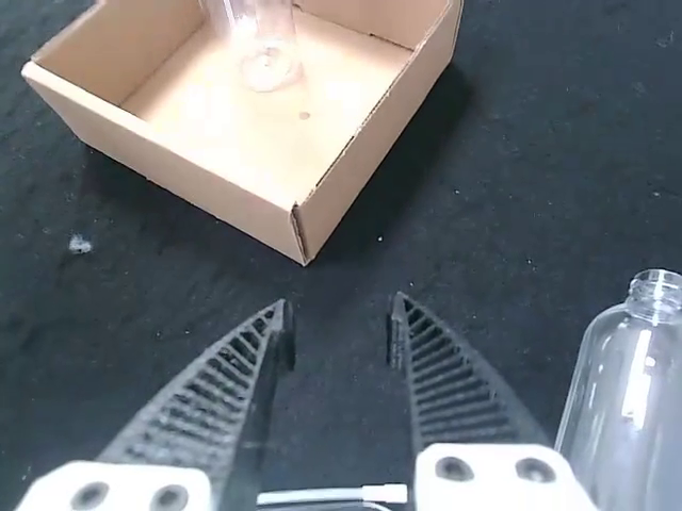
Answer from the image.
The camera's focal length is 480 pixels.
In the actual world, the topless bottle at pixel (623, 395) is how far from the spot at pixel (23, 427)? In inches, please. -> I get 9.4 inches.
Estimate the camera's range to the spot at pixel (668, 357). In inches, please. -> It's 6.5 inches away.
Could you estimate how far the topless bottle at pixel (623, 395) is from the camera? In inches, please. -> Depth: 6.6 inches.
